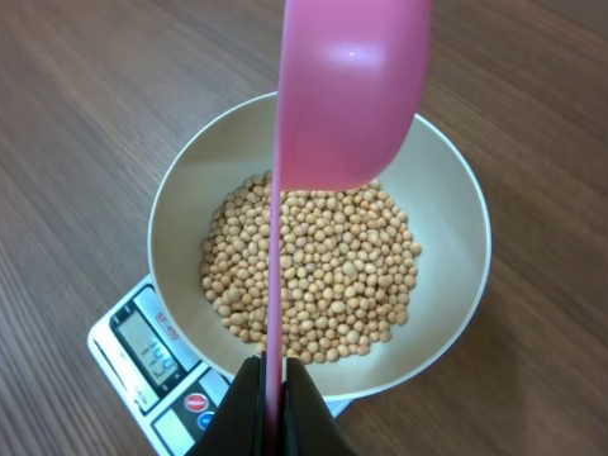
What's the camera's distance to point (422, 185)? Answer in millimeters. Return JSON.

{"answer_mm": 242}

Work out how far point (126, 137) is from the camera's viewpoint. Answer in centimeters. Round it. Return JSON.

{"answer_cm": 36}

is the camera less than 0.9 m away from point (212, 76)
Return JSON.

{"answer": true}

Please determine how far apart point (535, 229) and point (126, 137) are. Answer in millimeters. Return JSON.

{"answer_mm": 340}

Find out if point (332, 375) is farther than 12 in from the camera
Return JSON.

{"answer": false}

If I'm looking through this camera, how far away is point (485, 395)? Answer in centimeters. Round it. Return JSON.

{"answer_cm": 26}

